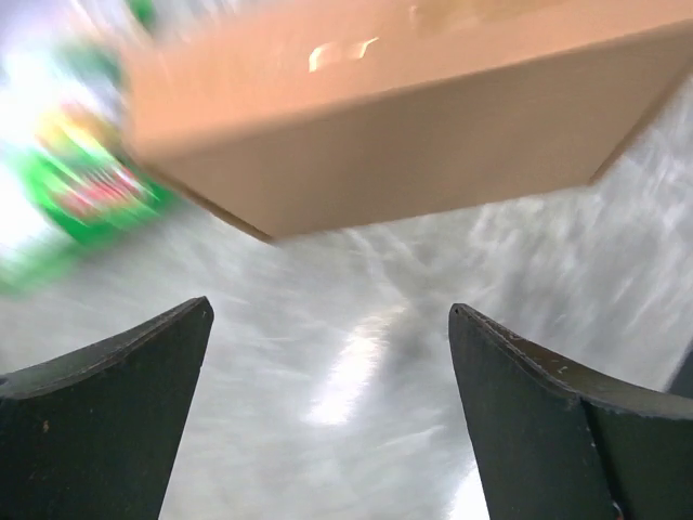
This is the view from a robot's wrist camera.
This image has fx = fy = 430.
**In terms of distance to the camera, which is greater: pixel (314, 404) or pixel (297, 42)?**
Pixel (314, 404).

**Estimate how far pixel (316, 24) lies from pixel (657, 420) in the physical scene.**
18.8 centimetres.

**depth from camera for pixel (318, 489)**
33.1 centimetres.

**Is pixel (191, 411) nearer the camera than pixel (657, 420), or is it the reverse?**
Pixel (657, 420).

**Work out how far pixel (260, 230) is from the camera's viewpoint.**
33.8 centimetres.

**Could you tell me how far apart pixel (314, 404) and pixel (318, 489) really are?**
6.4 centimetres.

